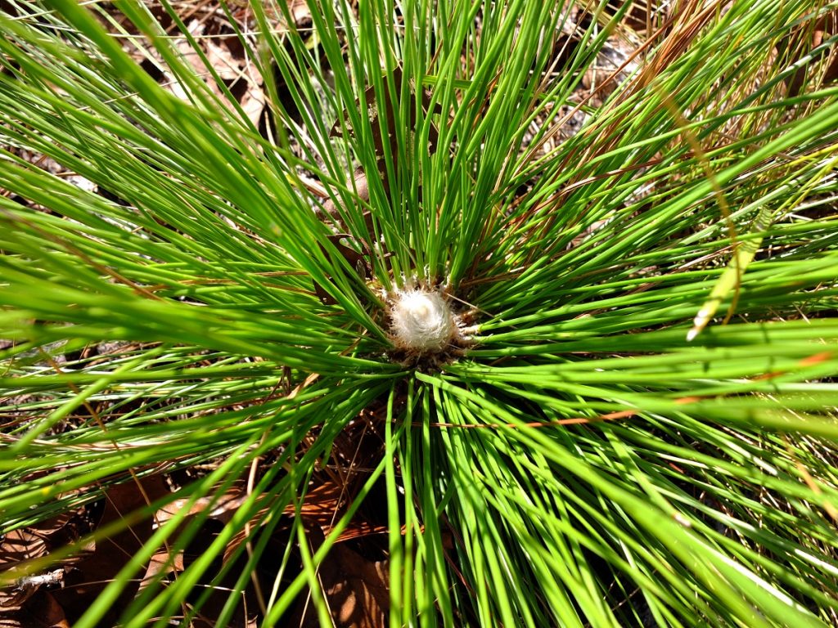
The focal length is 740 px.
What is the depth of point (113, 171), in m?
0.188
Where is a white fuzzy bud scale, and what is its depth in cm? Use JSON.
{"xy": [421, 320], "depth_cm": 19.2}
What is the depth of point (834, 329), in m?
0.117
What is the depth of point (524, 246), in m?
0.211
